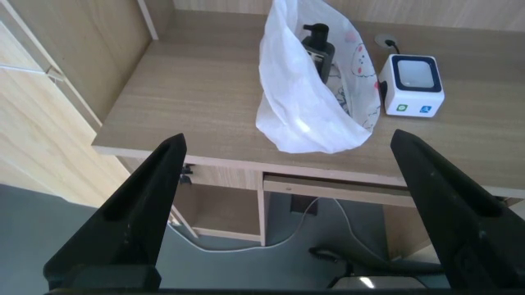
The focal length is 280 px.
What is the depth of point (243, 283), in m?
0.958
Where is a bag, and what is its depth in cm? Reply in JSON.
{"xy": [310, 121], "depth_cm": 42.1}
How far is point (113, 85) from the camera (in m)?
0.562
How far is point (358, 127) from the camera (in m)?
0.414
